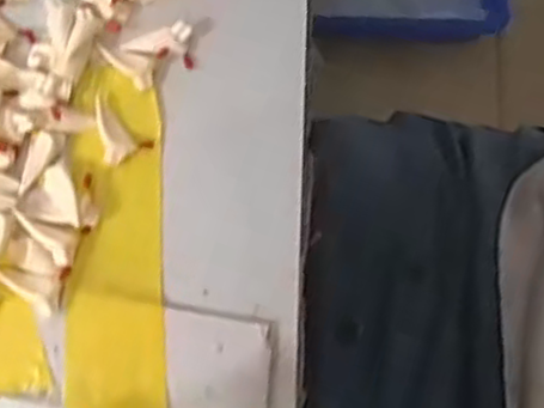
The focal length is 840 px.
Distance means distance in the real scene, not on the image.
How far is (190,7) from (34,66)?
0.040 meters

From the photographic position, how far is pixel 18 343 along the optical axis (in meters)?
0.164

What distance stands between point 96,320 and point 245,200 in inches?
1.66

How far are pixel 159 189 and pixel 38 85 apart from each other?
0.114 feet

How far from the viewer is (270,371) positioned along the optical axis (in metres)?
0.176

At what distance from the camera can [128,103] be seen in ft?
0.605

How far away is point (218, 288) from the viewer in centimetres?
18.0

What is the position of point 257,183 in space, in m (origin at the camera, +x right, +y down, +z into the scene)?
(-0.004, -0.005, 0.189)

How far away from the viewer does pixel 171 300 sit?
6.90 inches

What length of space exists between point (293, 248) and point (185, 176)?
0.028 metres

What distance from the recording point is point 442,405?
13.62 inches

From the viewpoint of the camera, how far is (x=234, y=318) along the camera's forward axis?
178 millimetres

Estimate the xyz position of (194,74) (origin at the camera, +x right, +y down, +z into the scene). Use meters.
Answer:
(-0.018, -0.029, 0.190)

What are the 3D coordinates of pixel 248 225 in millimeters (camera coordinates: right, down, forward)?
(-6, 4, 186)

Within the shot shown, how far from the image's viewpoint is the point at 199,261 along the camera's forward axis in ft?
0.592

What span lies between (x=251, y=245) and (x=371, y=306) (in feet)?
0.641

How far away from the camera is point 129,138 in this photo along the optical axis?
18.1cm
